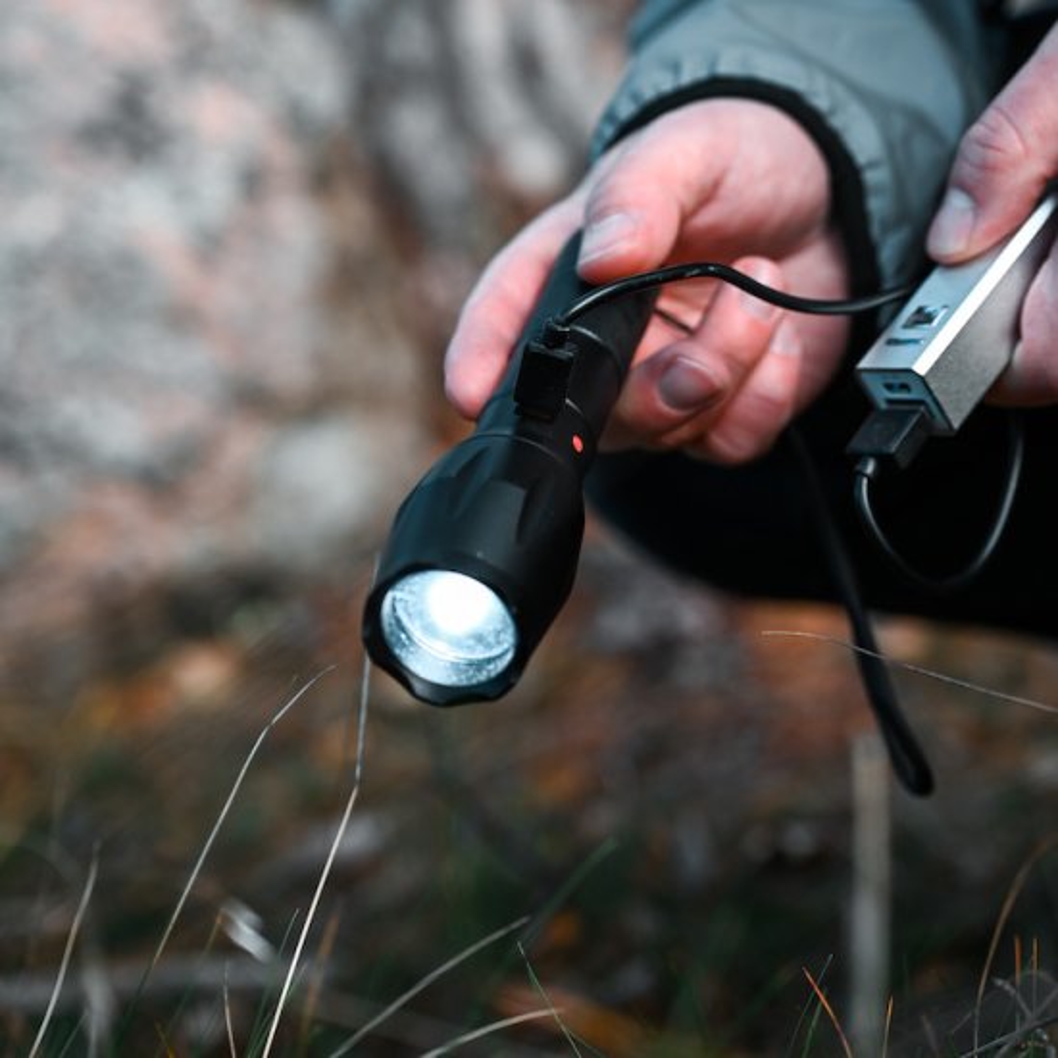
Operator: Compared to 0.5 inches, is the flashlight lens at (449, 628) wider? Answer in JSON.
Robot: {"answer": true}
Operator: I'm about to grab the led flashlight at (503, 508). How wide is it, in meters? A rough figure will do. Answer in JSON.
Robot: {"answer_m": 0.03}
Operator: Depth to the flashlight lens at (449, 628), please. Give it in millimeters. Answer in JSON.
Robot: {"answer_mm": 418}
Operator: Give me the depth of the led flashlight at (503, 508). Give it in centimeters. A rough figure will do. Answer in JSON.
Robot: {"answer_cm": 40}
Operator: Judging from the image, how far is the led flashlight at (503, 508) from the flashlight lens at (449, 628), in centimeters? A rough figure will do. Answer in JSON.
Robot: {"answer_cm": 3}
